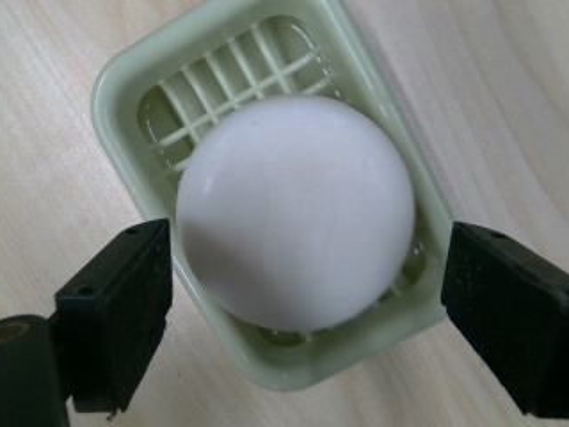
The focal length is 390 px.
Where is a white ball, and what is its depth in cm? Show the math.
Location: (296, 212)
Edge pixels: (185, 257), (407, 169)
Size in pixels = sqrt((407 - 185)^2 + (257 - 169)^2) = 239 px
True size ≈ 6.1 cm
Distance = focal length * true size / size in pixels = 390 * 6.1 / 239 = 10.0 cm
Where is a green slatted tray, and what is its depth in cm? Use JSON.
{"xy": [127, 88], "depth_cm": 11.6}
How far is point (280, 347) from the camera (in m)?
0.14
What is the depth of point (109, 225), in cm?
15.5
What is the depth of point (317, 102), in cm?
9.9
